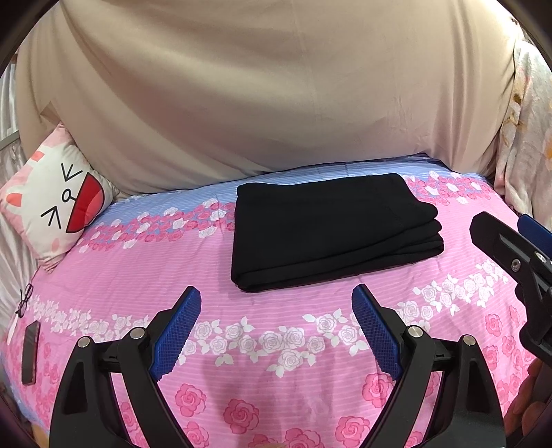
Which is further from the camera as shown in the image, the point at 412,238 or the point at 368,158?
the point at 368,158

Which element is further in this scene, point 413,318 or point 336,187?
point 336,187

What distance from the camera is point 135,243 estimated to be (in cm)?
39.4

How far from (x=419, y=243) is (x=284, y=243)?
200 mm

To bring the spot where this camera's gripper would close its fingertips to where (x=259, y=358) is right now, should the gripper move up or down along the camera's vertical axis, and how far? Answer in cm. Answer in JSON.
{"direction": "down", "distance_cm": 9.8}

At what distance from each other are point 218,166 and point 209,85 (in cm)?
21.0

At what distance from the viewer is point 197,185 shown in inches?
20.94

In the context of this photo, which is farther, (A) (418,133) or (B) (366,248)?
(A) (418,133)

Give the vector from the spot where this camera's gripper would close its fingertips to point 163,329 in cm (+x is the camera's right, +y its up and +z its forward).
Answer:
(-4.9, -0.8, -5.2)

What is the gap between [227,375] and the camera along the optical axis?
18.4 cm

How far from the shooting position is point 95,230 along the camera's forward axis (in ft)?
1.545

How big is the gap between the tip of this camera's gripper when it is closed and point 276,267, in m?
0.146

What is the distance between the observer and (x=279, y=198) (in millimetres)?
372

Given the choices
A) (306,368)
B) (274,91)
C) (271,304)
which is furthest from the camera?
(274,91)

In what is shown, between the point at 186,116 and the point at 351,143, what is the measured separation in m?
0.345

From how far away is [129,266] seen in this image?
33.8 centimetres

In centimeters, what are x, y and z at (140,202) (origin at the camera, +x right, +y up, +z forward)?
(-40.0, 8.6, 54.4)

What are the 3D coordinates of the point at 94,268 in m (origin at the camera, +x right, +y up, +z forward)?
(-0.398, -0.082, 0.341)

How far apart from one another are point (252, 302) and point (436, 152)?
58.5cm

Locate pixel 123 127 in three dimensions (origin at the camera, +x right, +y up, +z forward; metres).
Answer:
(-0.368, 0.250, 0.377)

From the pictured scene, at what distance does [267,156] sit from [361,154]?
21.9cm

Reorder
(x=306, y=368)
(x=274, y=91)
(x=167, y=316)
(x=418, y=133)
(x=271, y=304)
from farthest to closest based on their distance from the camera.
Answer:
(x=418, y=133), (x=274, y=91), (x=271, y=304), (x=306, y=368), (x=167, y=316)

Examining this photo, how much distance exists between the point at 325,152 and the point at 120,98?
48.9 centimetres

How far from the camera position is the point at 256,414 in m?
0.149

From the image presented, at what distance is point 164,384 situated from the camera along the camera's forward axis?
0.173 meters

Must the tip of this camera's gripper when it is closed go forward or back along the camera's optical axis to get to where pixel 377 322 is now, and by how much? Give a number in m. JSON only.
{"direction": "back", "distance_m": 0.044}

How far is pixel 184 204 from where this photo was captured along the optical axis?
1.601 ft
